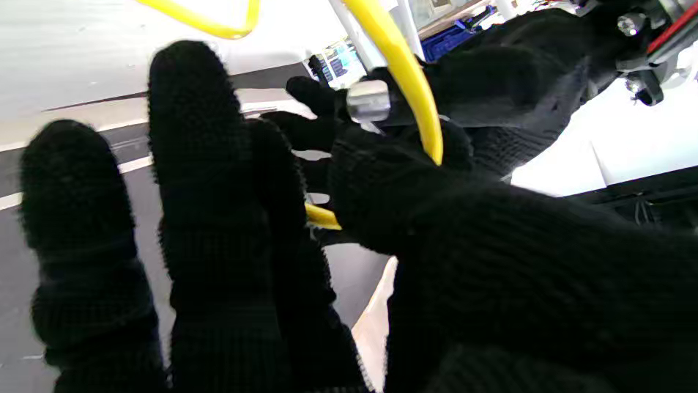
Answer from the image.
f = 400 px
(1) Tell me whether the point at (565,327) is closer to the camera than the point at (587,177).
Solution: Yes
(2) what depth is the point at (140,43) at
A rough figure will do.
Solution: 373 millimetres
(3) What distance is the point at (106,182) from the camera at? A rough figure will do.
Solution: 73 millimetres
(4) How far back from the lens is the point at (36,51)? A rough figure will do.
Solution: 287 millimetres
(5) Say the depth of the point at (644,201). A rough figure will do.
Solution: 3576 millimetres
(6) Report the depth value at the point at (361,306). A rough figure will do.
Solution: 931 millimetres
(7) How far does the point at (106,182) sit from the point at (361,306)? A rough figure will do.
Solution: 897 millimetres
